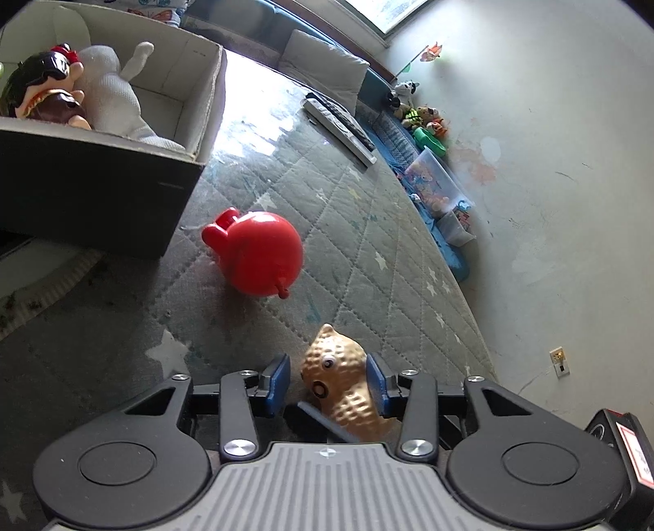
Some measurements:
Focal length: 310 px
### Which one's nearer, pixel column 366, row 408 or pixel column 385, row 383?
pixel column 385, row 383

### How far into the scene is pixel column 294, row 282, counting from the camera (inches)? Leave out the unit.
8

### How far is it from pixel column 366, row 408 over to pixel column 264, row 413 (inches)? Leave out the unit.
2

